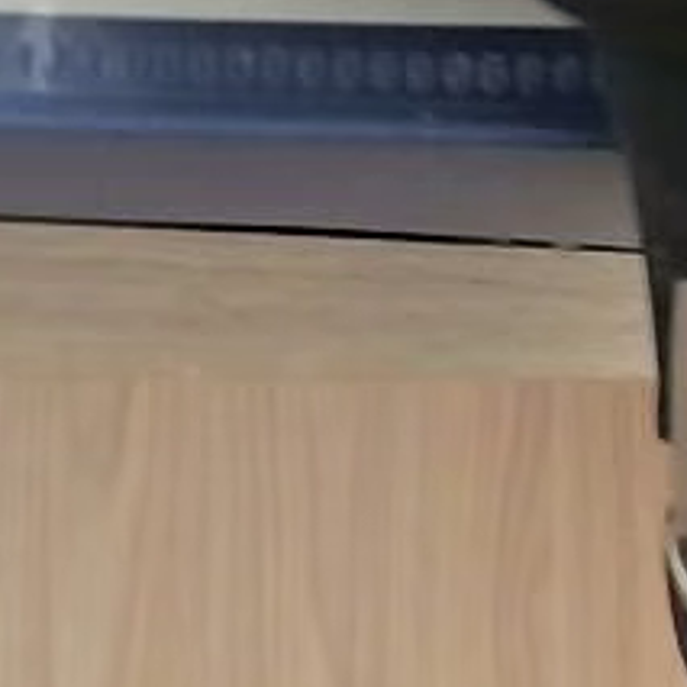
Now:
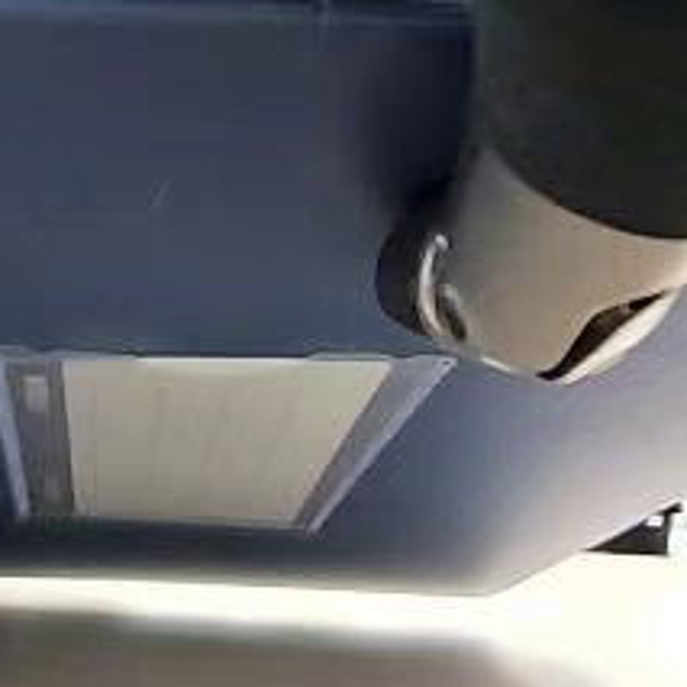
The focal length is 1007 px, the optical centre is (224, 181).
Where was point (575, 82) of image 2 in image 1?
on the gripper
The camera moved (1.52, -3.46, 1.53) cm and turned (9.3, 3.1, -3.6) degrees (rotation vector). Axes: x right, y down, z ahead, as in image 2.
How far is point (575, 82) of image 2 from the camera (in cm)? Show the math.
Match in image 1: it moves with the camera, so can't triangulate
Depth by eye ≈ 6.9 cm
